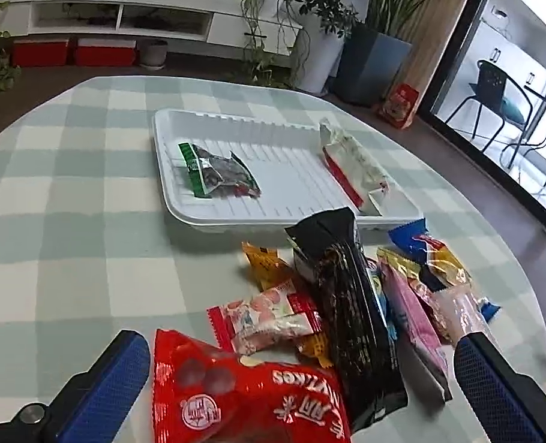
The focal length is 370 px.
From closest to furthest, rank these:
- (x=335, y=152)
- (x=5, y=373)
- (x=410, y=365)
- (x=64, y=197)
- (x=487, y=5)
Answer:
1. (x=5, y=373)
2. (x=410, y=365)
3. (x=64, y=197)
4. (x=335, y=152)
5. (x=487, y=5)

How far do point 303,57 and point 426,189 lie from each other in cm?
187.1

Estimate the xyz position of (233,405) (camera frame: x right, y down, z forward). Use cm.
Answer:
(-2.0, 8.7, 16.0)

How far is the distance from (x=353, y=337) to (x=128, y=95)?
444mm

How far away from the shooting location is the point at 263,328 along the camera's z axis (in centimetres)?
23.2

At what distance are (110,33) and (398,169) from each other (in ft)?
5.89

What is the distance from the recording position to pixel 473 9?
7.149 feet

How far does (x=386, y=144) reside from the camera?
1.998ft

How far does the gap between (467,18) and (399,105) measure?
1006mm

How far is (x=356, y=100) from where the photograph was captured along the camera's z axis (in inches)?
93.31

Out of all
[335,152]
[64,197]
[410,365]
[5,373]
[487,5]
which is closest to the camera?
[5,373]

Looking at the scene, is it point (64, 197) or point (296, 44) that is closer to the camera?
point (64, 197)

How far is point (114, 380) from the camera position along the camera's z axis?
0.09 meters

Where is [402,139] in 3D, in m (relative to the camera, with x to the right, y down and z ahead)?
(0.810, -0.525, 2.211)

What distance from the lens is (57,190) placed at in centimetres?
29.7

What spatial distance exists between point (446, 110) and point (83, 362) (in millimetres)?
3203

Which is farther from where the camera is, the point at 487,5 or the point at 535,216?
the point at 487,5

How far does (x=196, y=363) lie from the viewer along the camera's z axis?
0.18 meters

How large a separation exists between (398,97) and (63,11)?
6.962 ft

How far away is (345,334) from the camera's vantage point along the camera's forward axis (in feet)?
0.70

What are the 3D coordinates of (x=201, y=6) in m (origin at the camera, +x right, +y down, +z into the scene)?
(-0.396, -1.134, 1.702)

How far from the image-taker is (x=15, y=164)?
30.5cm

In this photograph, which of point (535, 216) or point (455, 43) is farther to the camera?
point (455, 43)
